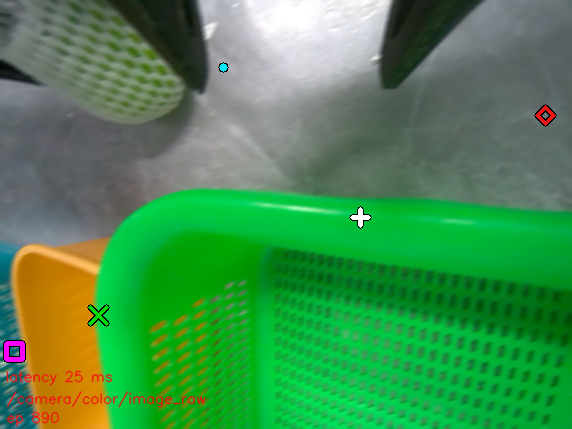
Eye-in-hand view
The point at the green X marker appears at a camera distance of 109 mm.
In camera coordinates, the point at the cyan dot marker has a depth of 168 mm.
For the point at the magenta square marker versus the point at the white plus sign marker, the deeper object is the point at the magenta square marker.
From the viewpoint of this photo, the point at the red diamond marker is 112 mm away.
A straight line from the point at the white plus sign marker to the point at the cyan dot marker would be 156 mm long.
